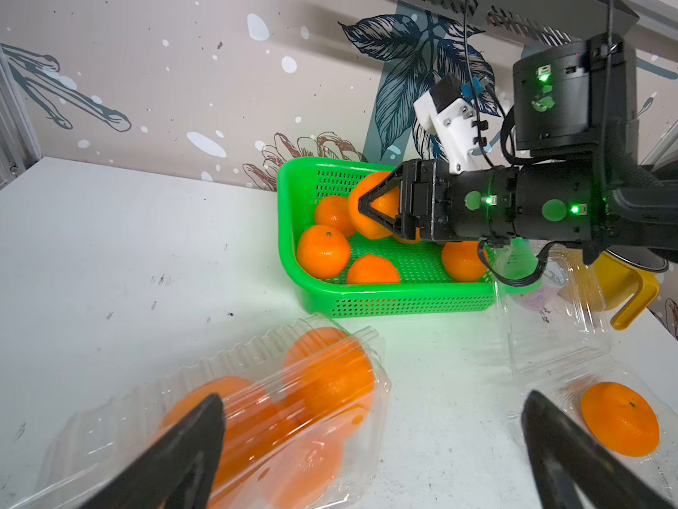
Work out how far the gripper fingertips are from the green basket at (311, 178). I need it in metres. 0.438 m
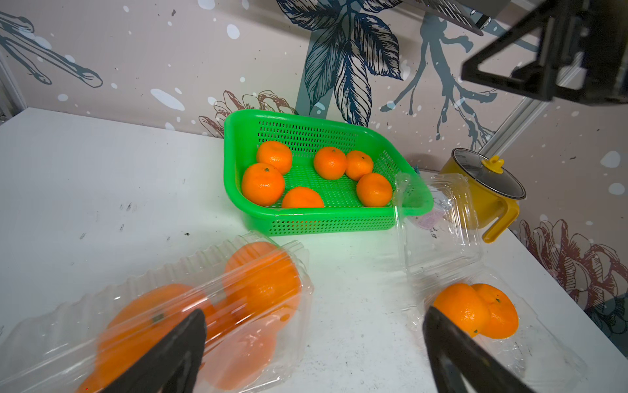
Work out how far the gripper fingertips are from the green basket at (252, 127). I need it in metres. 0.419 m
